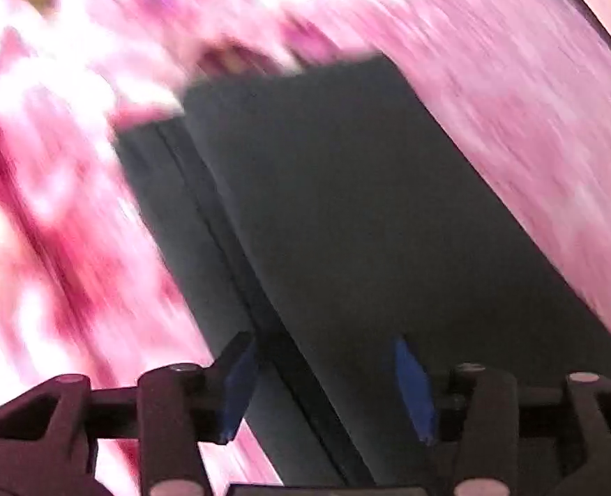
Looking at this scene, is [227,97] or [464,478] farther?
[227,97]

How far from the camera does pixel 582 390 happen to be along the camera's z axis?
0.271 feet

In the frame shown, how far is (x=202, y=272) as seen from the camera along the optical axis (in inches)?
7.21

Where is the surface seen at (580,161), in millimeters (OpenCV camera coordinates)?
(223, -69, 378)

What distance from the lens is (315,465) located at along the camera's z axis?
6.47 inches

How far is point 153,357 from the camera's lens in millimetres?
168

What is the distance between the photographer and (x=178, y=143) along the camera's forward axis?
0.200m

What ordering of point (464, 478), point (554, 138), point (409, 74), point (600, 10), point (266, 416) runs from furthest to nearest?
point (600, 10), point (554, 138), point (409, 74), point (266, 416), point (464, 478)

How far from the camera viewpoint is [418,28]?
34.4 cm

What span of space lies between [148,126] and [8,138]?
0.058 metres

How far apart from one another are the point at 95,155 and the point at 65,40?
0.062 meters

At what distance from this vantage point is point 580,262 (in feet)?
1.022

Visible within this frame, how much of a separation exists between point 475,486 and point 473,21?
1.396ft

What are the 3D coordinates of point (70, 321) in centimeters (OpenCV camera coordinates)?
(-7.9, 2.5, 16.1)

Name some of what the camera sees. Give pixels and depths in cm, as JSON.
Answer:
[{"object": "pink flowered bedspread", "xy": [75, 4], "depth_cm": 20.9}]

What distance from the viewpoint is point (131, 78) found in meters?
0.207

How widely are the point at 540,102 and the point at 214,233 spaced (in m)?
0.324

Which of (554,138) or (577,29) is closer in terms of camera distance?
(554,138)
